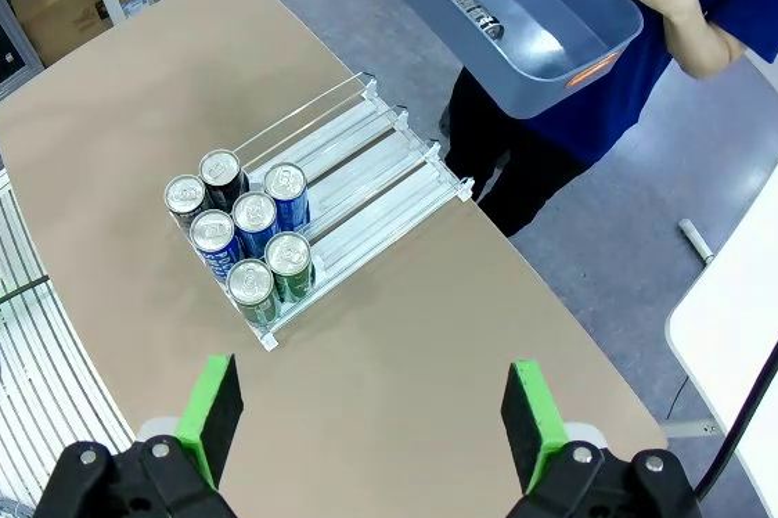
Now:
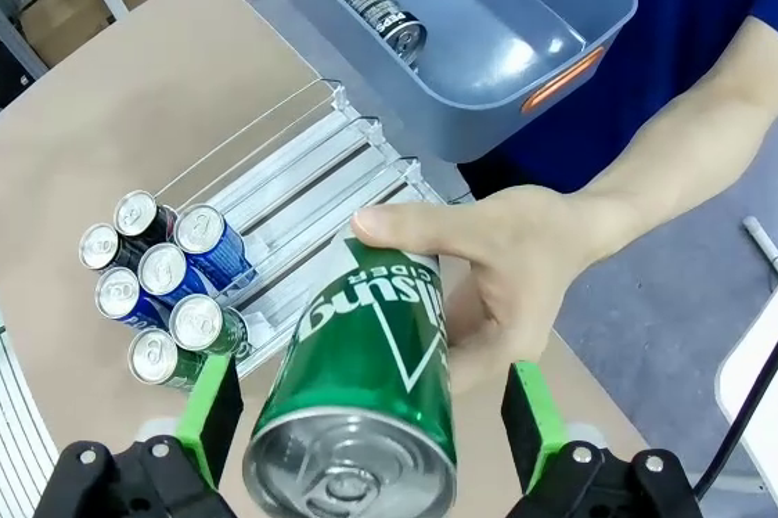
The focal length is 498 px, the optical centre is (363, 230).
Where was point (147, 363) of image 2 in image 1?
[244, 286]
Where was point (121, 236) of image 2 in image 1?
[208, 185]
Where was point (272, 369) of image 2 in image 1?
[321, 308]
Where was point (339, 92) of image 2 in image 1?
[372, 85]
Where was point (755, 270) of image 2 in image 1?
[689, 268]
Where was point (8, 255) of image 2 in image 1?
[52, 210]
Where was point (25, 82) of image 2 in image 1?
[10, 59]
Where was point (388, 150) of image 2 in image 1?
[410, 134]
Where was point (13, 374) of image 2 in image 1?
[36, 331]
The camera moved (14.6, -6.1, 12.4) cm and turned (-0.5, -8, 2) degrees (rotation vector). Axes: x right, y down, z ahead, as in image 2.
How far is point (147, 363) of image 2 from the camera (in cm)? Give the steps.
Same point in image 1: (244, 286)
Lens distortion: too large to triangulate
Estimated depth ≈ 41.6 cm
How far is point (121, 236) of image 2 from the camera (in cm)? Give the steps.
Same point in image 1: (208, 185)
Lens distortion: too large to triangulate
Estimated depth ≈ 48.9 cm
